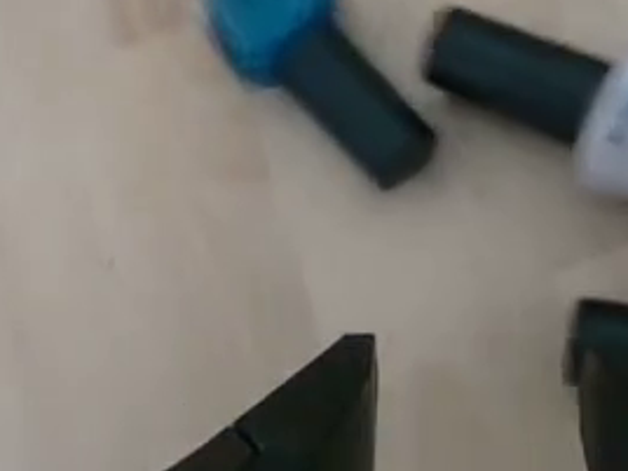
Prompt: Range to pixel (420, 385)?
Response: 0.143 m.

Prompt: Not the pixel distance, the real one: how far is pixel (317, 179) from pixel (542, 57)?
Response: 0.050 m.

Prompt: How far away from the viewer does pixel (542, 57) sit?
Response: 0.126 m.

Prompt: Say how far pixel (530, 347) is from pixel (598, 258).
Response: 0.020 m.

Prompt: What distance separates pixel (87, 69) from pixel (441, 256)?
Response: 0.090 m.

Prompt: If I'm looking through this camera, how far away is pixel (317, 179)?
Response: 0.152 m.

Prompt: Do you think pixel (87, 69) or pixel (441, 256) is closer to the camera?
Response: Pixel (441, 256).

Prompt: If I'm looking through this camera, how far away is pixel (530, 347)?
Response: 0.135 m.

